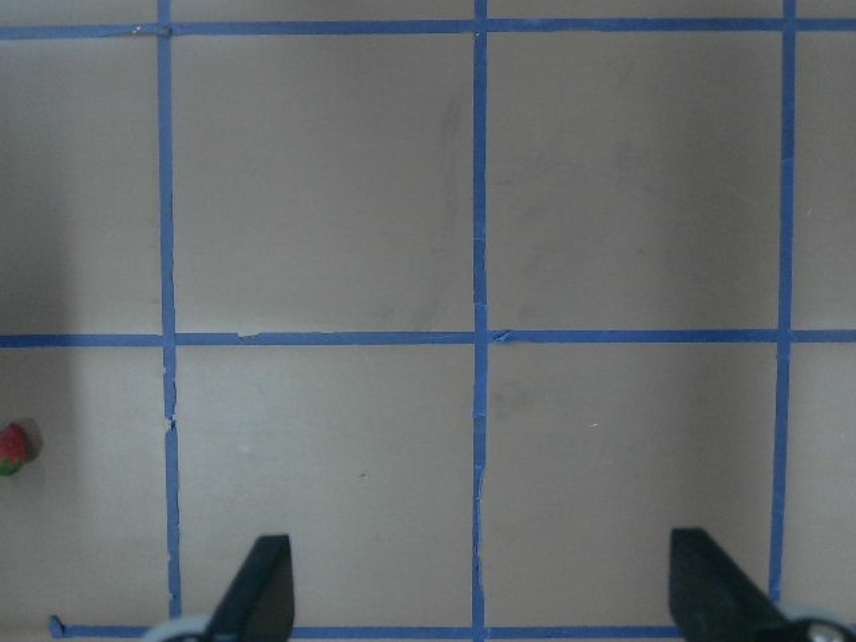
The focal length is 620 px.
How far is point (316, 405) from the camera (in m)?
0.488
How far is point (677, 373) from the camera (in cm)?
48.5
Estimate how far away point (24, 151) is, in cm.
47.9
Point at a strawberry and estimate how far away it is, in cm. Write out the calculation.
Location: (14, 438)
Edges: (15, 424), (15, 471)
Size in the image = 471 - 424 = 47 px
Actual size ≈ 3.7 cm
Distance = focal length · actual size / size in the image = 620 · 3.7 / 47 = 48.8 cm
